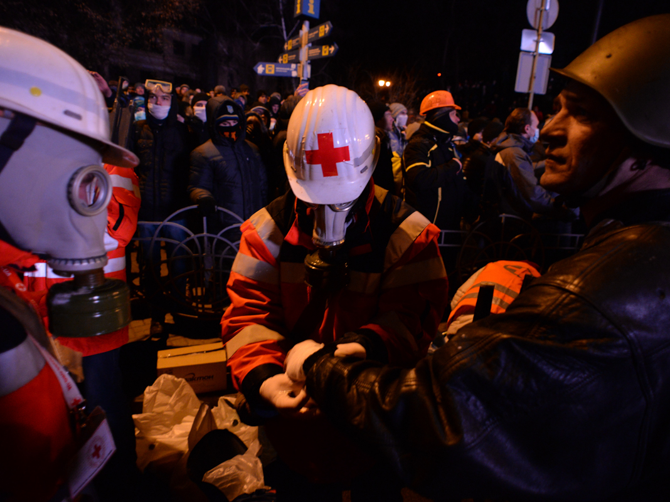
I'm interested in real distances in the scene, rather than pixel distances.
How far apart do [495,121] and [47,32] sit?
50.7 ft

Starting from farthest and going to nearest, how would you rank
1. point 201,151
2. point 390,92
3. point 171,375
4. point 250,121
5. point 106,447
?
point 390,92 → point 250,121 → point 201,151 → point 171,375 → point 106,447

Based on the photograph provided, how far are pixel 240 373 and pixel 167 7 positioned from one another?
71.8 ft

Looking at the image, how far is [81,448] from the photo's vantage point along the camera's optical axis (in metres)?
1.06

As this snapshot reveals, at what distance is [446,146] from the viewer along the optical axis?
4447 mm

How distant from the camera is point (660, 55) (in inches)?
44.5

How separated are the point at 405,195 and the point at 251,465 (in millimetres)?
3531

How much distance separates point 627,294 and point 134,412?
3157 millimetres

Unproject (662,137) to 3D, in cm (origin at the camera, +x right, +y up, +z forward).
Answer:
(96, 33, 112)

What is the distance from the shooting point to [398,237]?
169cm

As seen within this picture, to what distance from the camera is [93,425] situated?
1.14 meters

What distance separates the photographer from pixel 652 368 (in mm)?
887

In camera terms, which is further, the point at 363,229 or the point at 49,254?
the point at 363,229

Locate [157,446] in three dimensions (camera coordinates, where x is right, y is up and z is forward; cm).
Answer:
(-111, -122, 244)

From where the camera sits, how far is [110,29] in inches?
636

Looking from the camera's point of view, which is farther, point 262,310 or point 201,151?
point 201,151

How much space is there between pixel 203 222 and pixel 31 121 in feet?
11.0

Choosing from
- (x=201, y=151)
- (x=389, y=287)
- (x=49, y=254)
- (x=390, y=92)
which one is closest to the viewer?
(x=49, y=254)

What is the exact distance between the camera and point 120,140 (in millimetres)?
1297

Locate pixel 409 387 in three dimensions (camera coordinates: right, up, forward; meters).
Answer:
(0.19, -0.36, 1.00)

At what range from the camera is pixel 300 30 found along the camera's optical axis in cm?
977

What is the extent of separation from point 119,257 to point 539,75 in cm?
718

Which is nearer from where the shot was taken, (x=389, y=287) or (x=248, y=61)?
(x=389, y=287)
